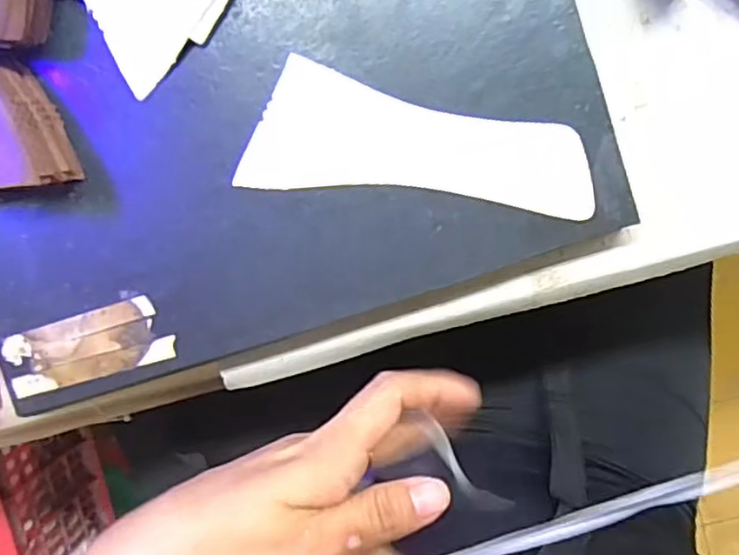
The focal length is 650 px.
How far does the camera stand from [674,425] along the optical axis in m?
0.471

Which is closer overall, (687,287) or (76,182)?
(76,182)

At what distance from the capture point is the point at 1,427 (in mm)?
343

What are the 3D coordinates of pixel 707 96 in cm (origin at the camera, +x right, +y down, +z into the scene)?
(16.0, -8.5, 31.0)

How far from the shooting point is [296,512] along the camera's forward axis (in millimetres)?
223

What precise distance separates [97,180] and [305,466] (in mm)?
168

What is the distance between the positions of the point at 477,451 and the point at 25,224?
29.2 cm

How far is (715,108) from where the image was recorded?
0.310m

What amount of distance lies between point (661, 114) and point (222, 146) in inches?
8.18

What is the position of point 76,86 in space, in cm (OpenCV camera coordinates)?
(-13.4, -8.8, 30.0)

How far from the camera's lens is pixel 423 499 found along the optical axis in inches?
9.65

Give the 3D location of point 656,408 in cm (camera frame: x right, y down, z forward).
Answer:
(20.9, 9.5, 47.7)

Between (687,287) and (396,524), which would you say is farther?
(687,287)

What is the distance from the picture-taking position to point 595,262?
0.320 m

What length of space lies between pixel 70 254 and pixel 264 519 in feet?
0.543

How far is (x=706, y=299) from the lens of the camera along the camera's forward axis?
21.52 inches

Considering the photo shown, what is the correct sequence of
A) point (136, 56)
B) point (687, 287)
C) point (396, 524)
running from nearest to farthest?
point (396, 524) < point (136, 56) < point (687, 287)

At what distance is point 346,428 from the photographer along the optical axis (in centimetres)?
24.6

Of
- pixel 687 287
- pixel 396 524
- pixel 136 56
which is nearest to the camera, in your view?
pixel 396 524

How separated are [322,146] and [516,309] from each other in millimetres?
126

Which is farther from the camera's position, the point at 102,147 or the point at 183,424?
the point at 183,424

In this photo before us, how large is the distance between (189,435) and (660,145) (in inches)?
17.32

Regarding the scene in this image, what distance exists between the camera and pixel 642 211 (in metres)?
0.318
